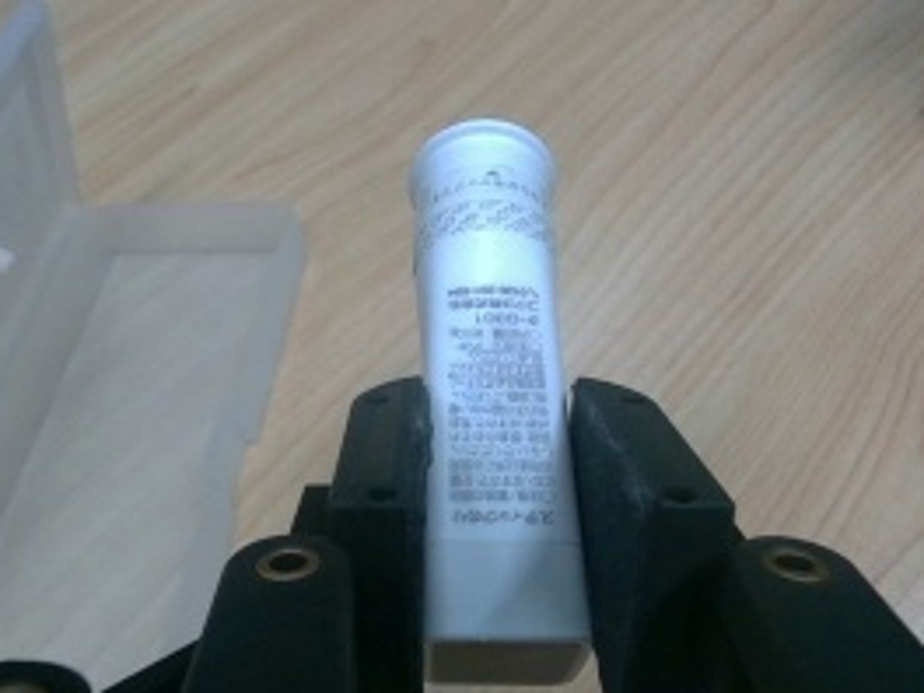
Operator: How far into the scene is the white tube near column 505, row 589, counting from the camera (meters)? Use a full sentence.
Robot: The estimated depth of the white tube near column 505, row 589 from the camera is 0.090 meters.
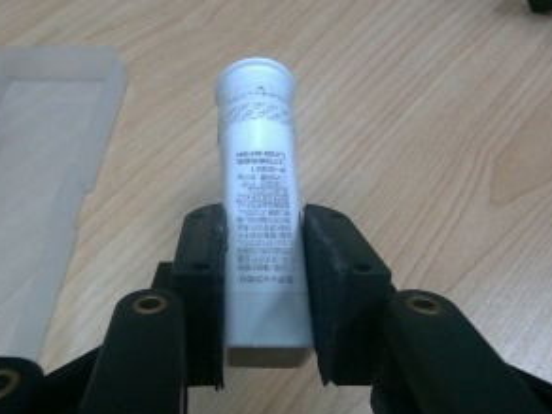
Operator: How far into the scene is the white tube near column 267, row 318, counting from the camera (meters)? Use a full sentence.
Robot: The estimated depth of the white tube near column 267, row 318 from the camera is 0.090 meters.
